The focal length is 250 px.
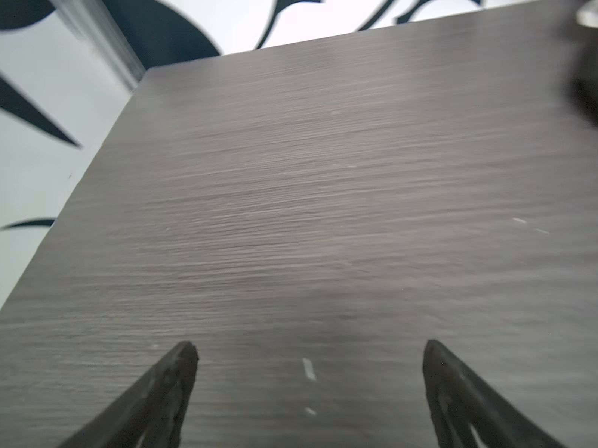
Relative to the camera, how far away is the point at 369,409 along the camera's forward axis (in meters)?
0.129

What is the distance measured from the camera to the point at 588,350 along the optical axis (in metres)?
0.123

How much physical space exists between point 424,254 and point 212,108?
28.5 centimetres

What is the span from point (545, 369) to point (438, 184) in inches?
4.58

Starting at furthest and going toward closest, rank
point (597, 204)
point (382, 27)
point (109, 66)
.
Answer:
1. point (109, 66)
2. point (382, 27)
3. point (597, 204)

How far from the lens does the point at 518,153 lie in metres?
0.188

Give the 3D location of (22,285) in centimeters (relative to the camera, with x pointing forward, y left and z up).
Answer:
(21.6, 22.9, -4.7)

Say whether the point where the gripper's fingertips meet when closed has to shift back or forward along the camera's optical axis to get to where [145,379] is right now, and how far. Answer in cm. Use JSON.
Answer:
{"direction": "back", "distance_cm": 2.7}

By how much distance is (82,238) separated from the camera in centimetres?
23.2

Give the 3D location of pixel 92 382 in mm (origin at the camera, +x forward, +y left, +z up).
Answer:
(162, 127, -91)

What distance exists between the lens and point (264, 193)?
0.713ft

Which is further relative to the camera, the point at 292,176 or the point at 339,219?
the point at 292,176

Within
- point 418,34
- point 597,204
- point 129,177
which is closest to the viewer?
point 597,204

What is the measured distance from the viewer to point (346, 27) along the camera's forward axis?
0.353m

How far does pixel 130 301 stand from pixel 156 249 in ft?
0.130

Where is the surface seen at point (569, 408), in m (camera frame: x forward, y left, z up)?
(0.115, -0.124, -0.079)

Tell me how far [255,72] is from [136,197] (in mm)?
217

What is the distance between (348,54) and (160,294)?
33.2 centimetres

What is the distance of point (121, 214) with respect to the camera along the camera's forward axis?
23.9cm

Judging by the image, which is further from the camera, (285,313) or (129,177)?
(129,177)

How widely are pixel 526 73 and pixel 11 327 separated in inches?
18.93

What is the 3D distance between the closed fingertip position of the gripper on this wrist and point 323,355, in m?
0.055

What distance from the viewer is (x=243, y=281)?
17.7 cm

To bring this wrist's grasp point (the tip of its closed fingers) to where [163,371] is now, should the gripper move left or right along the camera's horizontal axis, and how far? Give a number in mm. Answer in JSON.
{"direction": "left", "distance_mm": 39}

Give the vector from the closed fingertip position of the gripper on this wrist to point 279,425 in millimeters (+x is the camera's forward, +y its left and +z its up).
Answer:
(37, 11, -49)

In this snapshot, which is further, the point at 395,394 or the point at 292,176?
the point at 292,176

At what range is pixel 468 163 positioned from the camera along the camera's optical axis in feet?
0.632
